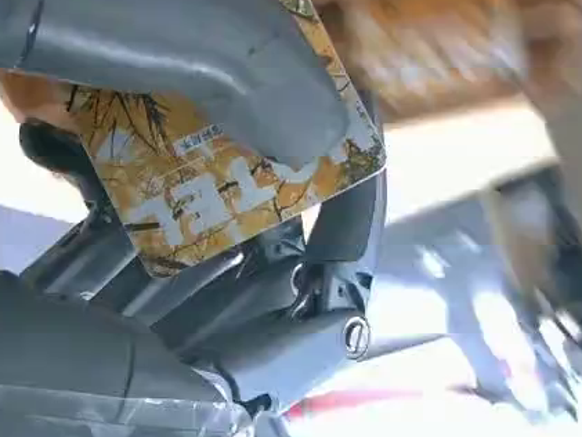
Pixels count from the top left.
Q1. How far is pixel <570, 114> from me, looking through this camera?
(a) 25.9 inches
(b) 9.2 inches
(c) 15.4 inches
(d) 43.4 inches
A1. c

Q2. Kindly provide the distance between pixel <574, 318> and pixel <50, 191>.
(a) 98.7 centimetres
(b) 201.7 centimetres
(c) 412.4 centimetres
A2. b

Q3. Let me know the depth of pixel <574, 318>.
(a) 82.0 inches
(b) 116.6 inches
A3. a

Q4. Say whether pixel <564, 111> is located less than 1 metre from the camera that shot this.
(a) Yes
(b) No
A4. a

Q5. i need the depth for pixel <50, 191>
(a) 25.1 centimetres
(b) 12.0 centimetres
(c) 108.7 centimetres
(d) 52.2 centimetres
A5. d

